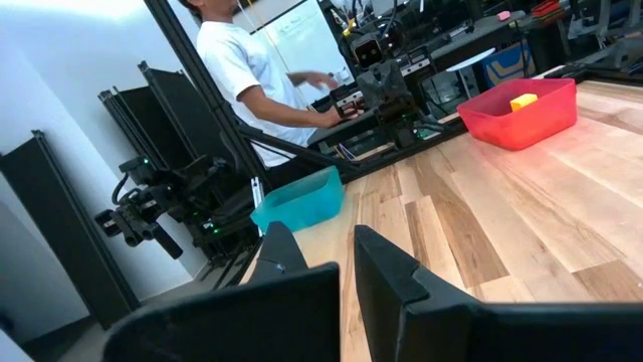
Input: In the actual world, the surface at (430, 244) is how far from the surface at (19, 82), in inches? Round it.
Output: Straight-line distance, the surface at (430, 244) to the surface at (19, 82): 129in.
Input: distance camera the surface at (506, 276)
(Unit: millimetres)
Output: The z-distance from the camera to the surface at (506, 276) is 316mm.
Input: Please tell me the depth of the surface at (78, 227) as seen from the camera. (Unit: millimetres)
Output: The range from the camera to the surface at (78, 227) is 2672mm.
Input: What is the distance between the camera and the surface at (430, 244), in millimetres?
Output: The range from the camera to the surface at (430, 244) is 419mm.
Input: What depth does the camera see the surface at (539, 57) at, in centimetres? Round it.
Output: From the viewpoint of this photo, the surface at (539, 57) is 243cm away.
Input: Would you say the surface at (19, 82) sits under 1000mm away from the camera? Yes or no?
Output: No
